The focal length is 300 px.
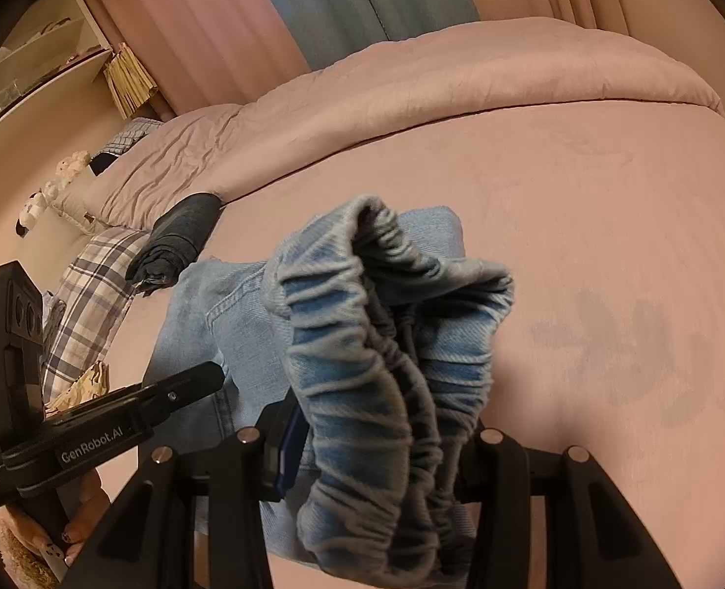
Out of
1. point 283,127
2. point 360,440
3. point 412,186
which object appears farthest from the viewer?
point 283,127

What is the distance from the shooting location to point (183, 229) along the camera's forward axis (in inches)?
21.25

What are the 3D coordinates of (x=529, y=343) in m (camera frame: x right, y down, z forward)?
(0.119, 0.034, 0.188)

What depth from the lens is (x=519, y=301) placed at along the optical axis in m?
0.21

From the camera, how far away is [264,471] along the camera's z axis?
0.226ft

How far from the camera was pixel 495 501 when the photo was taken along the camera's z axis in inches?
2.05

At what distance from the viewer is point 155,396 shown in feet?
0.52

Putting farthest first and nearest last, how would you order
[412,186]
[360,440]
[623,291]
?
1. [412,186]
2. [623,291]
3. [360,440]

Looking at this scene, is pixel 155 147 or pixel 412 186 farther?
pixel 155 147

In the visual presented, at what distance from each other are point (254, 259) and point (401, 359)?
397mm

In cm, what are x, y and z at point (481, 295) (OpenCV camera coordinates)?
(4.0, 0.0, 9.7)

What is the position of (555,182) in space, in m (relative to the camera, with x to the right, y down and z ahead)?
(0.215, -0.128, 0.269)

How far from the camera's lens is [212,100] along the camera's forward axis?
1148 millimetres

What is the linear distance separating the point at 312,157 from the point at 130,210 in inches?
27.67

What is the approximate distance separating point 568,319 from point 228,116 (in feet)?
4.45

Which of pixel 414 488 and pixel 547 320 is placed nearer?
pixel 414 488

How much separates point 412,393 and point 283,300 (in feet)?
0.14

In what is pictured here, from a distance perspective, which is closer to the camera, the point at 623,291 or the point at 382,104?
the point at 623,291

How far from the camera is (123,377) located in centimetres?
43.7

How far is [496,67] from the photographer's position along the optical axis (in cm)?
37.9

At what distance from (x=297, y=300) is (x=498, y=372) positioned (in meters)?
0.17

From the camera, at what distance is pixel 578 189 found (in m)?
0.25

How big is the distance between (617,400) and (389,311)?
0.560ft
